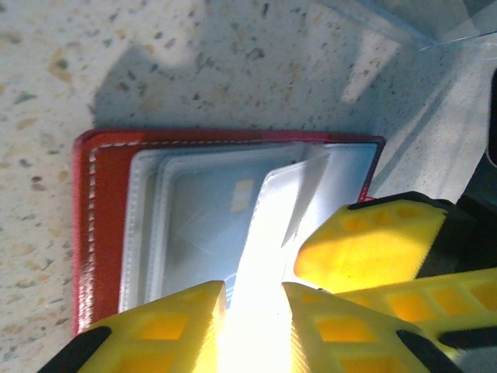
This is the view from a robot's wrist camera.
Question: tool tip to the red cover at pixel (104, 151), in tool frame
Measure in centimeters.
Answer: Go 3.4 cm left, 4.8 cm up and 0.3 cm back.

